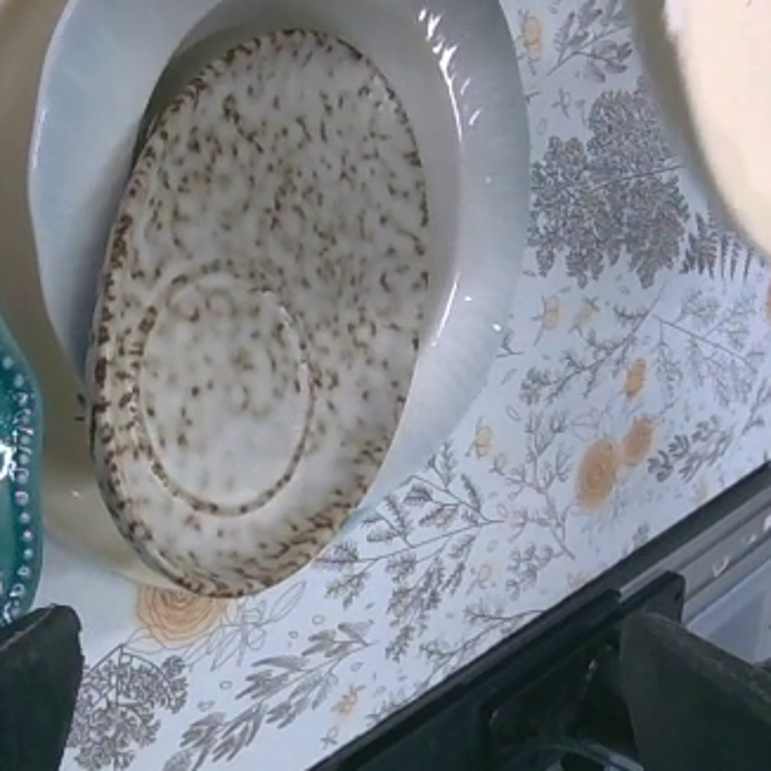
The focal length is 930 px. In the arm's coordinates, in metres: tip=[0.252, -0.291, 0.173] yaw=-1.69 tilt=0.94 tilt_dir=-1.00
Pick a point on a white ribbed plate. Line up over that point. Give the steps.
White ribbed plate: at (469, 159)
Where the gripper would land: (49, 502)
Offset right in the image ~ 0.165 m
Offset up in the image ~ 0.078 m
Image right, in the arm's axes = (cos(yaw), sin(yaw)) = (cos(-1.69), sin(-1.69)) = (-0.119, -0.993)
Image up, in the arm's axes = (-sin(yaw), cos(yaw)) = (0.993, -0.119)
Move = offset right * image right + offset up * image up = 0.165 * (-0.119, -0.993) + 0.078 * (0.993, -0.119) = (0.058, -0.173) m
Target = tip + move = (0.252, -0.291) + (0.058, -0.173) = (0.310, -0.464) m
Distance to move = sqrt(0.058**2 + (-0.173)**2) = 0.182 m
Already lined up (within 0.02 m)? 0.182 >= 0.02, so no
